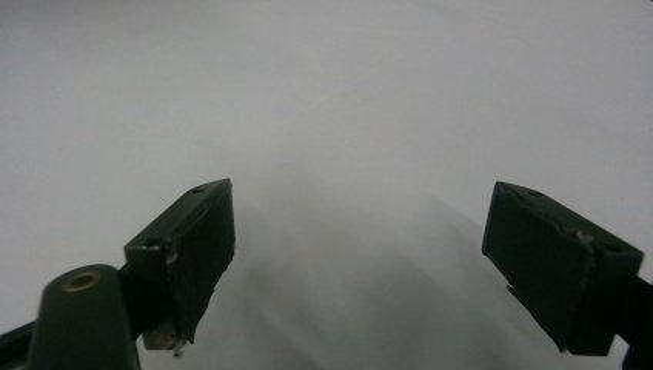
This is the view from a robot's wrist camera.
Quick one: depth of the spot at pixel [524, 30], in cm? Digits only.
22.8
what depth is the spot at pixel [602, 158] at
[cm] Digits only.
16.0
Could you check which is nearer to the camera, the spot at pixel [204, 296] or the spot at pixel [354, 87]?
spot at pixel [204, 296]
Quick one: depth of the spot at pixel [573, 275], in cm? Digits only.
6.7
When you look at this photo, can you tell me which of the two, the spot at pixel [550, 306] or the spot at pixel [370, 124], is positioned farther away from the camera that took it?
spot at pixel [370, 124]
